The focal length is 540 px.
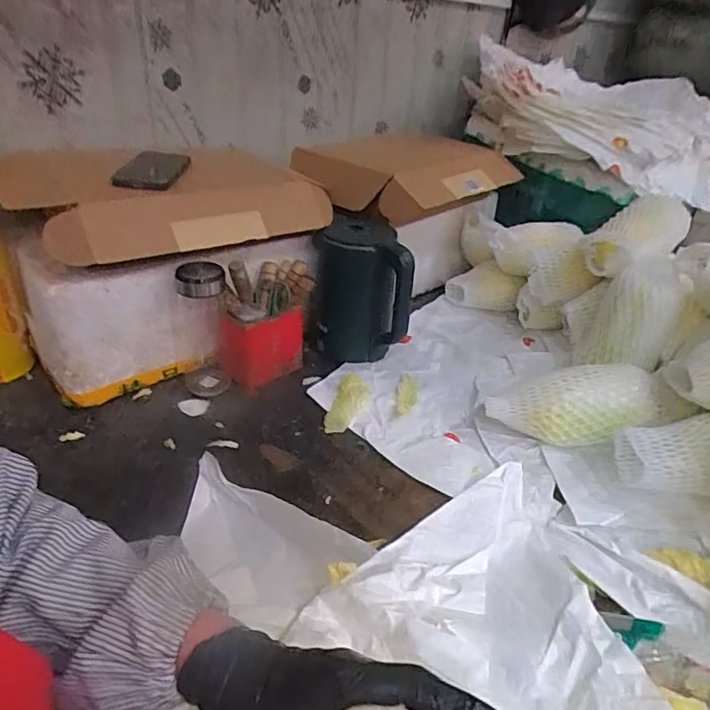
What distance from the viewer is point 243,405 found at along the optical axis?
815 millimetres

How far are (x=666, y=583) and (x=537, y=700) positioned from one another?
0.266 meters

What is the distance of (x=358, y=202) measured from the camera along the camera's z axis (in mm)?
1026

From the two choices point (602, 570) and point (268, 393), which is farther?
point (268, 393)

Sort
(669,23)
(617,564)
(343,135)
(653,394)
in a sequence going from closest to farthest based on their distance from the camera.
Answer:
(617,564) → (653,394) → (343,135) → (669,23)

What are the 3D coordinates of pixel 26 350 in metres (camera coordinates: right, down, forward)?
(-0.502, -0.008, 0.825)

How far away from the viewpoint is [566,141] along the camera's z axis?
3.380ft

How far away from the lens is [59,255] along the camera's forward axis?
0.674 meters

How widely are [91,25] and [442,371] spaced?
0.775m

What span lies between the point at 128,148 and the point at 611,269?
829mm

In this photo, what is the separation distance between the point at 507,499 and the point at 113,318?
56.2 cm

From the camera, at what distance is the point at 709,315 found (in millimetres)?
822

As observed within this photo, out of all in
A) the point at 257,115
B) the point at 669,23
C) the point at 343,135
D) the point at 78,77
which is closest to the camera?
the point at 78,77

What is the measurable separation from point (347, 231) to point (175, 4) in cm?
45.7

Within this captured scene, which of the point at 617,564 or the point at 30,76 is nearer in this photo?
the point at 617,564

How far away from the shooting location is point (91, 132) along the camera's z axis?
87.3 cm

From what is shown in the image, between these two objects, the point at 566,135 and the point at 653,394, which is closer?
the point at 653,394

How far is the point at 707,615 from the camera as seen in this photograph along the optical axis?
1.842 feet

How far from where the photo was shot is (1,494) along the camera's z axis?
1.107 feet

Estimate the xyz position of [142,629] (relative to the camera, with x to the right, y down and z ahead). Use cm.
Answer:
(-12.1, 15.6, 30.6)

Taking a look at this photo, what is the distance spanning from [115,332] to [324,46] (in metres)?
0.727

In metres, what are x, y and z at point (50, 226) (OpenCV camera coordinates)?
(-0.381, -0.161, 0.676)

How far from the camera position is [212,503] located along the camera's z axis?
63.3cm
